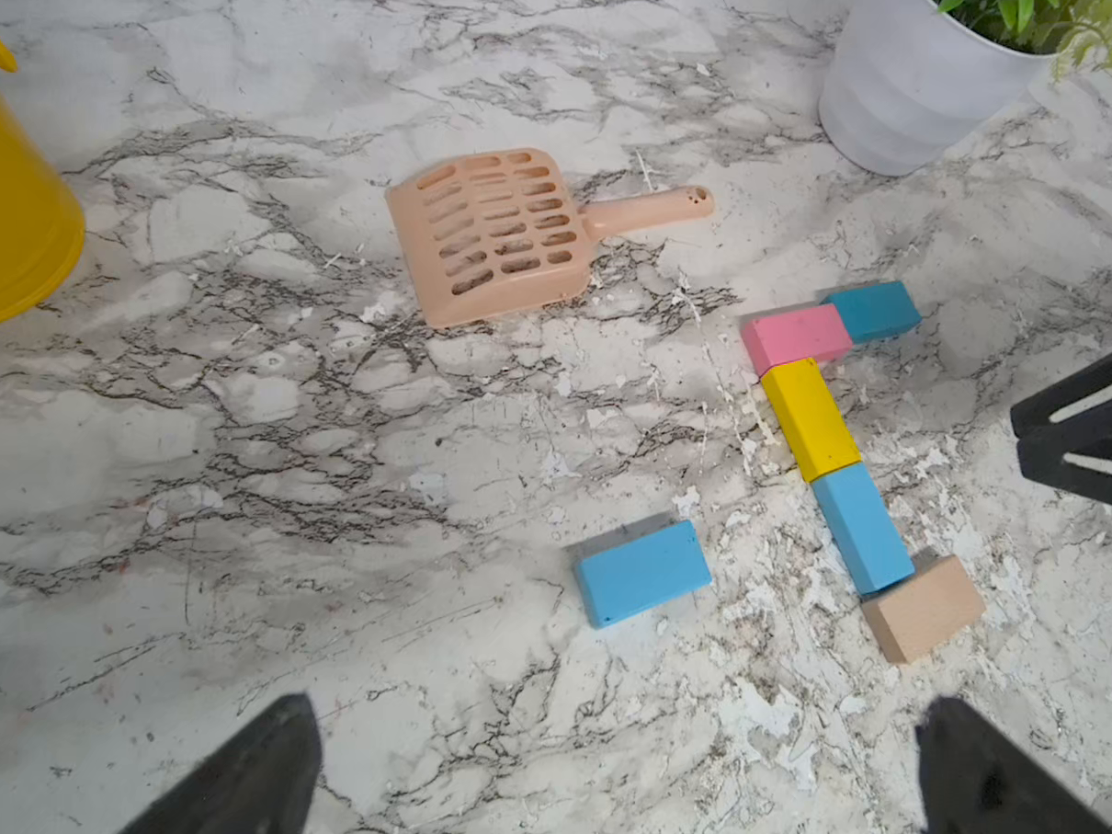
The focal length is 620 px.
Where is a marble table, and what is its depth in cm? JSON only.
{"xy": [153, 496], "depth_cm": 25.6}
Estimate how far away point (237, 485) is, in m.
0.265
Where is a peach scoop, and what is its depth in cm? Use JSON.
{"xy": [492, 236], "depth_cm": 32.2}
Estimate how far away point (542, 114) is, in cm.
39.8
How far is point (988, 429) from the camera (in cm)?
38.6
